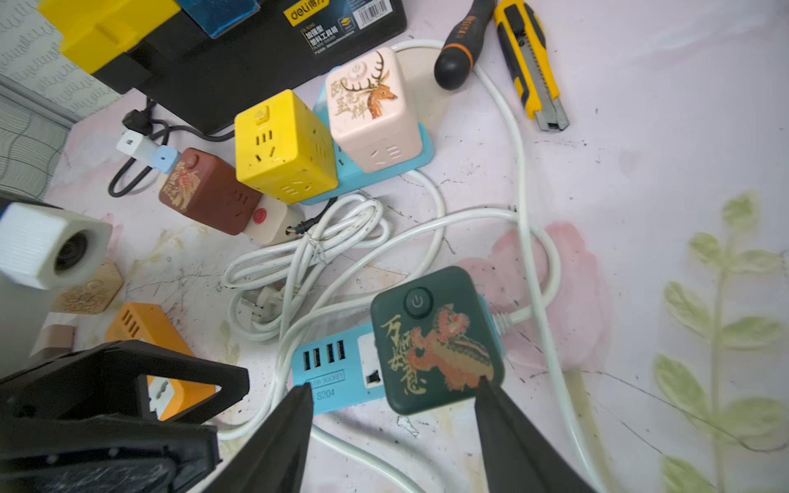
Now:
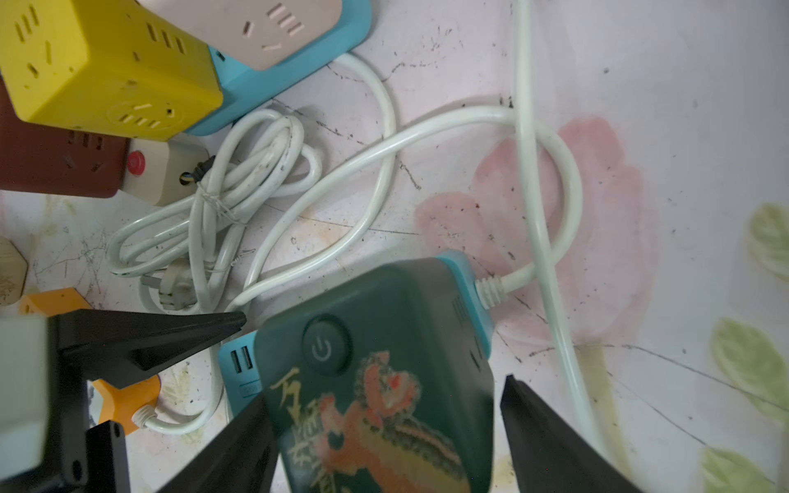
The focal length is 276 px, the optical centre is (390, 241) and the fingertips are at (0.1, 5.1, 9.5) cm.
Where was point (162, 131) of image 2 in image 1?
[294, 197]
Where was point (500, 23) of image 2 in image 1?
[509, 166]
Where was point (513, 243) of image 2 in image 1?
[517, 294]
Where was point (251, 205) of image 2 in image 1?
[338, 251]
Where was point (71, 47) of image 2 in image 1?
[288, 151]
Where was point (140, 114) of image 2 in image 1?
[292, 186]
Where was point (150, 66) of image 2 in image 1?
[315, 163]
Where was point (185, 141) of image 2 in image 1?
[296, 207]
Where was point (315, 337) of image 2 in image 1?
[414, 296]
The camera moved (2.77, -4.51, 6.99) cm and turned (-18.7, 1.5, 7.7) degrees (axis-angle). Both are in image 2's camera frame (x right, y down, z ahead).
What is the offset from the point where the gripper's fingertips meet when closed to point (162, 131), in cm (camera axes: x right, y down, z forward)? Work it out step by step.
Same point in image 1: (294, 197)
Lens distortion: small
With the camera's turn undone = (294, 197) rotated by (18.7, -1.5, -7.7) degrees = (263, 111)
Shift in x = 263 - 162 = 101 px
Pixels from centre = 263 - 390 = -127 px
Depth = (focal length * move right - pixels from centre * move ahead) / shift = (276 * 2.77 - (-127) * 6.99) / 101 = (764.52 - (-887.73)) / 101 = 1652.25 / 101 = 16.4 cm
Right of the camera: about -13.6 cm
Down from the camera: about -6.1 cm
From the fingertips = (right, down, depth) - fingertips = (-13.6, -6.1, 16.4) - (0.1, 5.1, 9.5) = (-13.7, -11.2, 6.9) cm
If I closed now, would that point be between the fingertips? no
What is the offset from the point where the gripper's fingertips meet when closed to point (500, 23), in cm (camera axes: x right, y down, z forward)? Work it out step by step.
Same point in image 1: (509, 166)
Lens distortion: small, but non-square pixels can throw off triangulation
Depth by eye: about 13.9 cm
Right of the camera: about 5.6 cm
Down from the camera: about -10.3 cm
From the fingertips = (right, down, depth) - fingertips = (5.6, -10.3, 13.9) - (0.1, 5.1, 9.5) = (5.5, -15.4, 4.4) cm
If I closed now, would that point be between the fingertips? no
